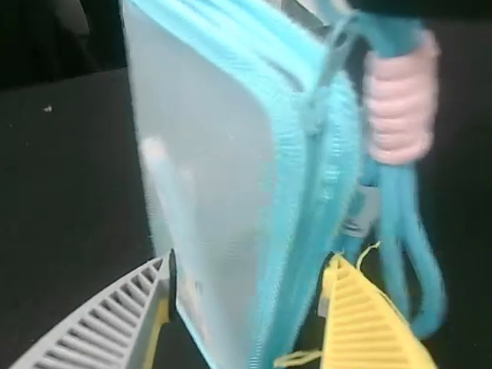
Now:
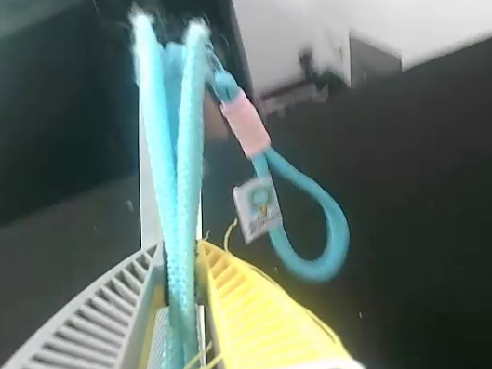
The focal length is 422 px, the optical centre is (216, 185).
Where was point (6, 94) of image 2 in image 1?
out of view
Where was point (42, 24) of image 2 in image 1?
out of view
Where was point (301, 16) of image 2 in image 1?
out of view
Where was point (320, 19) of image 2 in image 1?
out of view
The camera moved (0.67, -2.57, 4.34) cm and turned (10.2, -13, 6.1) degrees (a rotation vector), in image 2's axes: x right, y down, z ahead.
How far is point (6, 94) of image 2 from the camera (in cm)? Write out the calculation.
In image 1: out of view, so can't triangulate
Depth ≈ 60.2 cm
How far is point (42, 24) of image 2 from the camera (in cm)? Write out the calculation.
In image 1: out of view, so can't triangulate
Depth ≈ 56.9 cm
